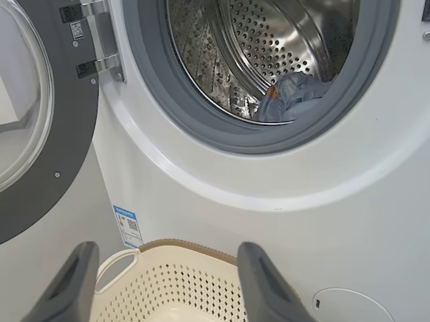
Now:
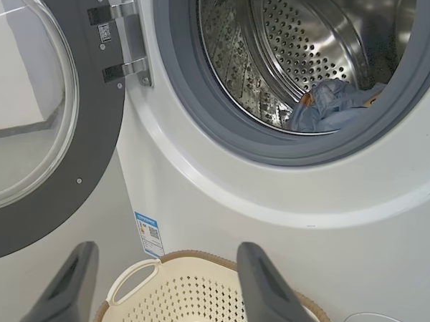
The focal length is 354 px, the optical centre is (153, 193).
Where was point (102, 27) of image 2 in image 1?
[74, 25]
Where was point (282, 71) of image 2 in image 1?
[249, 66]
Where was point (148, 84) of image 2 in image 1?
[121, 80]
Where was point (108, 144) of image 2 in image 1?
[84, 137]
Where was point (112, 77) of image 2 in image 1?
[85, 73]
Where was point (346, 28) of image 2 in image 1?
[307, 24]
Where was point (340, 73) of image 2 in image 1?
[304, 66]
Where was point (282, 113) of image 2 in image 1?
[251, 106]
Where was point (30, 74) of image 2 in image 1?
[5, 72]
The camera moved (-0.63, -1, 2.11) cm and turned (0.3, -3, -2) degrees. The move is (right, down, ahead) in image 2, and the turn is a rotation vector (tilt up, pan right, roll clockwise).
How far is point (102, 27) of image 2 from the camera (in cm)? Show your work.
In image 1: (74, 25)
Lens distortion: small
With the camera's turn undone = (74, 25) rotated by (-0.3, 3, 2) degrees = (99, 27)
Parallax in x = 99 - 102 = -3 px, too small to triangulate
Depth by eye: about 44.4 cm
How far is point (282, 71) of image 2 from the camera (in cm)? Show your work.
In image 1: (249, 66)
Lens distortion: small
With the camera's turn undone = (249, 66) rotated by (-0.3, 3, 2) degrees = (273, 70)
Parallax in x = 273 - 282 = -9 px, too small to triangulate
Depth by eye: about 62.1 cm
